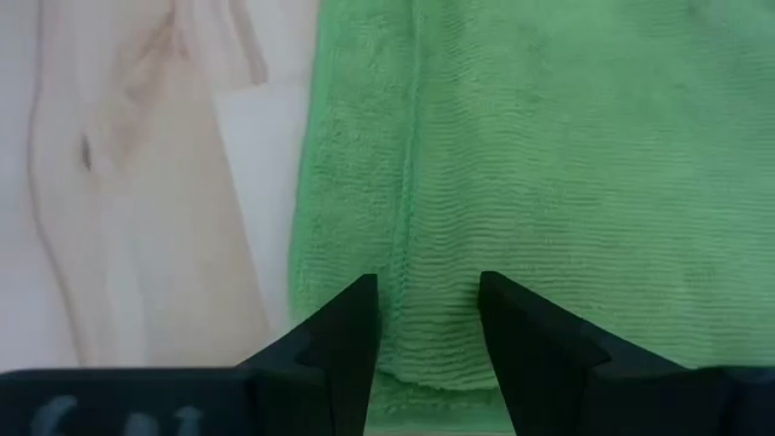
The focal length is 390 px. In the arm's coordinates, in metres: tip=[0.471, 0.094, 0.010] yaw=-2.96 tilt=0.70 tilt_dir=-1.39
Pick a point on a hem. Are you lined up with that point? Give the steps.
Hem: pixel (423, 362)
Going straight down, the gripper lands at: (426, 291)
Offset right in the image ≈ -0.001 m
Offset up in the image ≈ -0.019 m
Image right, in the arm's axes = (cos(yaw), sin(yaw)) = (cos(-2.96), sin(-2.96)) = (-0.984, -0.181)
Image up, in the arm's axes = (-sin(yaw), cos(yaw)) = (0.181, -0.984)
Move = offset right · image right + offset up · image up = -0.001 · (-0.984, -0.181) + (-0.019) · (0.181, -0.984) = (-0.002, 0.019) m
Goal = tip + move = (0.471, 0.094) + (-0.002, 0.019) = (0.469, 0.113) m
Distance to move = √((-0.002)² + 0.019²) = 0.019 m
Lined up (within 0.02 m)? 0.019 < 0.02, so yes
